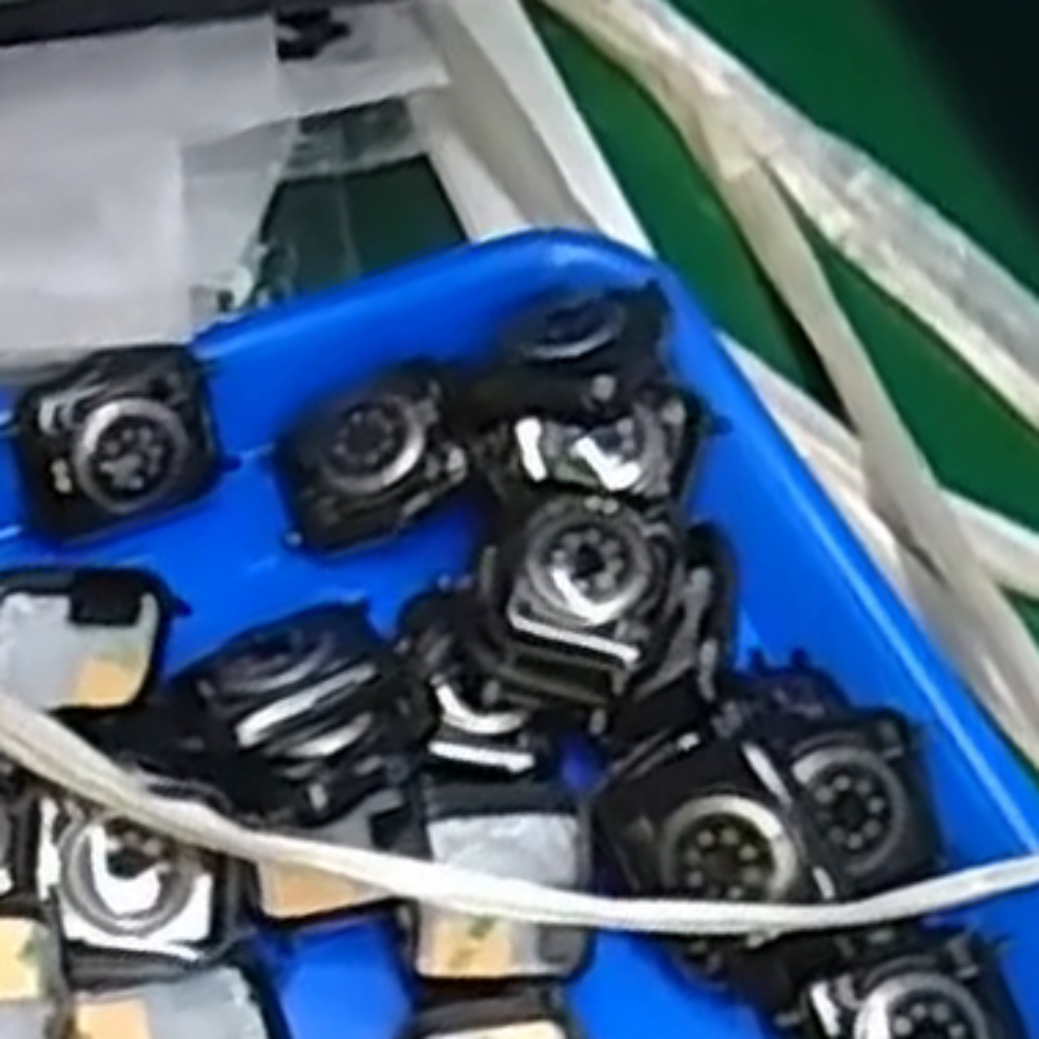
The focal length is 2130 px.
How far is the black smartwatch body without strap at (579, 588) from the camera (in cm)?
43.3
